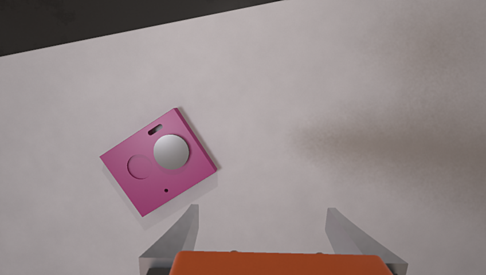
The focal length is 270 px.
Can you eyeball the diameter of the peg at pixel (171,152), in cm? 4.7 centimeters
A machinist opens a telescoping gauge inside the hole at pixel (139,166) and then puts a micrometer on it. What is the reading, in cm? 3.5 centimeters
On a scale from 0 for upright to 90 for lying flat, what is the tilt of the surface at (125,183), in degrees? 90 degrees
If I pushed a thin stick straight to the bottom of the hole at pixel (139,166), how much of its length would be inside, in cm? 0.4 centimeters
